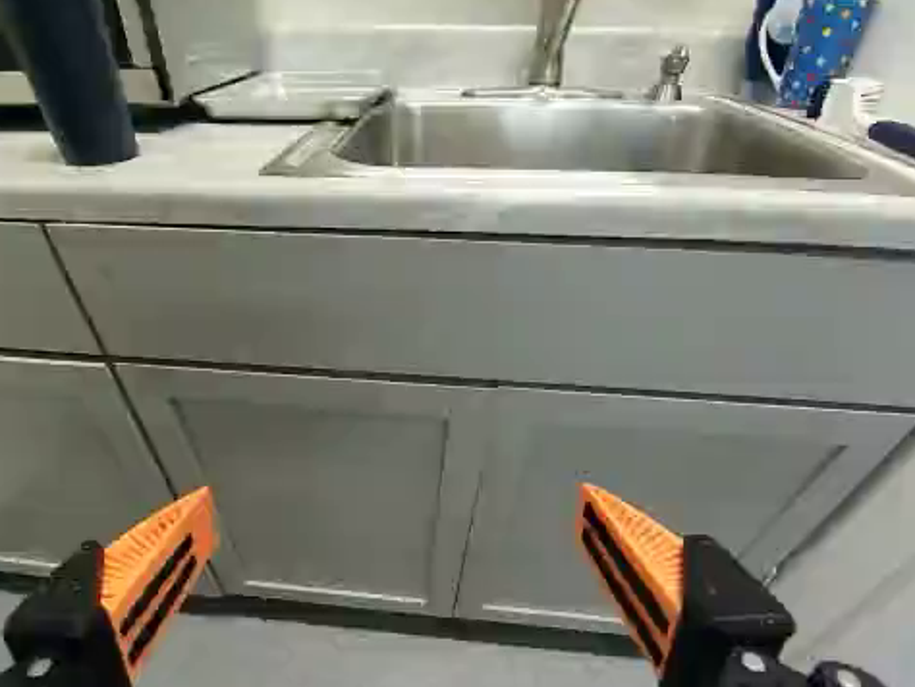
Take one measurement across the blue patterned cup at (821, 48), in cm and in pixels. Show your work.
True span ≈ 7.9 cm
Endpoints: (795, 40), (852, 59)
Apparent span = √((852 - 795)² + (59 - 40)²) = 60 px
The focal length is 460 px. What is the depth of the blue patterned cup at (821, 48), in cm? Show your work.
Distance = focal length × true span / apparent span = 460 × 7.9 / 60 = 60.6 cm
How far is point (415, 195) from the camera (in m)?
0.383
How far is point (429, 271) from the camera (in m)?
0.419
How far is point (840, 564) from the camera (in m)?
0.581
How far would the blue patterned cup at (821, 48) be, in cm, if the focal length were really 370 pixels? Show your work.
Distance = focal length × true span / apparent span = 370 × 7.9 / 60 = 48.7 cm
